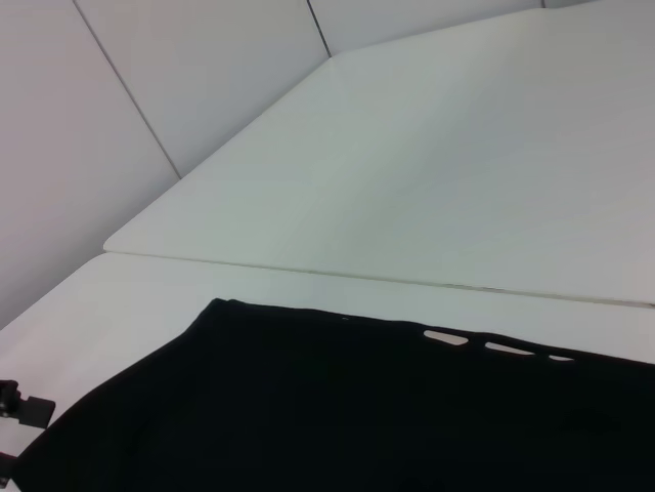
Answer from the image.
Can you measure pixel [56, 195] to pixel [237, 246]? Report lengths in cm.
Looks like 32.6 cm.
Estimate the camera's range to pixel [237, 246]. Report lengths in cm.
67.3 cm.
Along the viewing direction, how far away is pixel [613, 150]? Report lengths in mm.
529 mm.
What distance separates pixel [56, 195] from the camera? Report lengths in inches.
I'd say 33.2 in.
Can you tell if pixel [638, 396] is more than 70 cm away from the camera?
No.
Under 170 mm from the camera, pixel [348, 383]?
No.
